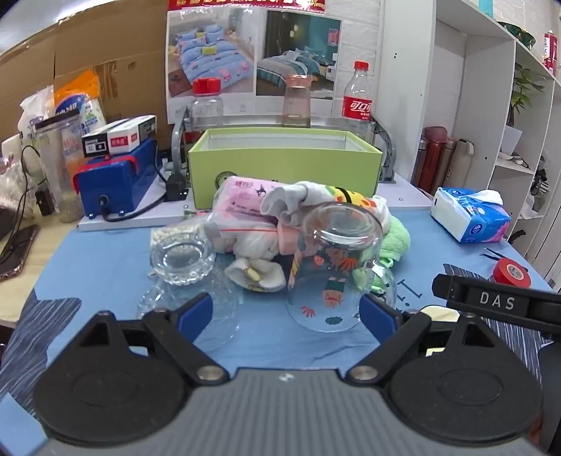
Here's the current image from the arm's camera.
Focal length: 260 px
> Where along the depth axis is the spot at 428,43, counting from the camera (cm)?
35.1 cm, roughly.
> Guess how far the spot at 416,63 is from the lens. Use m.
It's roughly 0.407 m from the lens.
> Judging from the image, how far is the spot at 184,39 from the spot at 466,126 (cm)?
Approximately 80.6 cm.
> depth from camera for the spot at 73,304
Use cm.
21.0 cm or so.
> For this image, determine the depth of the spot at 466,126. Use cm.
Its depth is about 62.1 cm.
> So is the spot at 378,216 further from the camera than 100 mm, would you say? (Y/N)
Y
